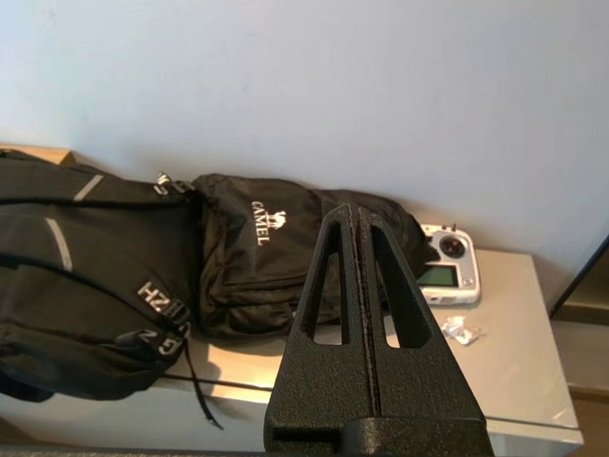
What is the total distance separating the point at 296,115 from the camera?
26.00 inches

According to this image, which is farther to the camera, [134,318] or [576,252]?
[576,252]

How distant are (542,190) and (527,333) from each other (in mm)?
245

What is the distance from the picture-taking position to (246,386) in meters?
0.618

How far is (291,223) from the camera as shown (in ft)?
2.230

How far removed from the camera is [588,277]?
2.818ft

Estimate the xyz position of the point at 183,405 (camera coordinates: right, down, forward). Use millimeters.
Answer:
(-197, 287, 668)

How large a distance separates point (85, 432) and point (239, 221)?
0.630 m

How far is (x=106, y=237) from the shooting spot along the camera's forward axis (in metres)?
0.552

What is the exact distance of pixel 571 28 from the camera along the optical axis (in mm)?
505

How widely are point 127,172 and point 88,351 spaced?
417 millimetres

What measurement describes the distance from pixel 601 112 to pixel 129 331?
2.322ft

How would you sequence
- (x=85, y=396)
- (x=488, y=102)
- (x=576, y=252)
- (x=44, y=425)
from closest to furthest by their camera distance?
(x=85, y=396) < (x=488, y=102) < (x=576, y=252) < (x=44, y=425)

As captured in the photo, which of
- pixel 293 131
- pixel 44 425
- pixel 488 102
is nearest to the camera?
pixel 488 102

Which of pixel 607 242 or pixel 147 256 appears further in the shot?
pixel 607 242

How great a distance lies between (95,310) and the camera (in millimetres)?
504

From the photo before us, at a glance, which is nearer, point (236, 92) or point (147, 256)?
point (147, 256)

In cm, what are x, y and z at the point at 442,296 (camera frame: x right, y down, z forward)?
(23.4, 11.5, 69.1)

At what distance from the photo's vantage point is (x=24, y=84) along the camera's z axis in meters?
0.695

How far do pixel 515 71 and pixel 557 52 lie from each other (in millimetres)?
52

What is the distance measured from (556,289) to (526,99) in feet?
1.616

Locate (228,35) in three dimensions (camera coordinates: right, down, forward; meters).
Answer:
(-0.106, -0.269, 0.582)

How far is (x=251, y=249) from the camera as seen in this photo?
651 mm
